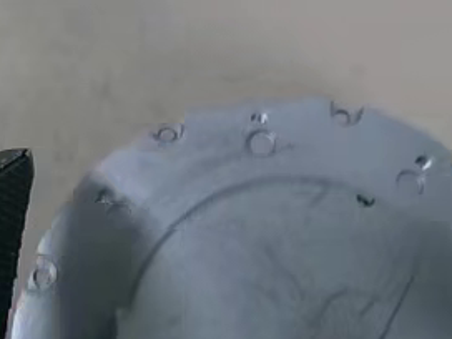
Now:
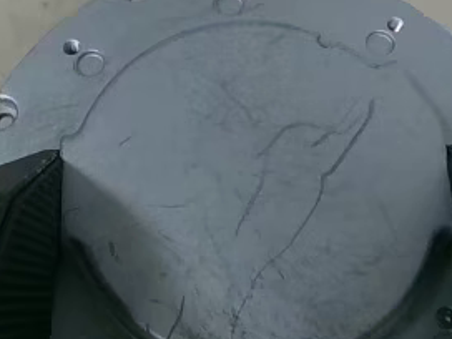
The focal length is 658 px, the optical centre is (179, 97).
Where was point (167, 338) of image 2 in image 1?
out of view
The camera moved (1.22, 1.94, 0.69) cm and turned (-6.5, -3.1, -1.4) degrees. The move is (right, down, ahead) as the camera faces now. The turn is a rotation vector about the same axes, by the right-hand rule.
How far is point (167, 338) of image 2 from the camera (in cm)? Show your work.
Match in image 1: out of view, so can't triangulate
Depth ≈ 8.6 cm
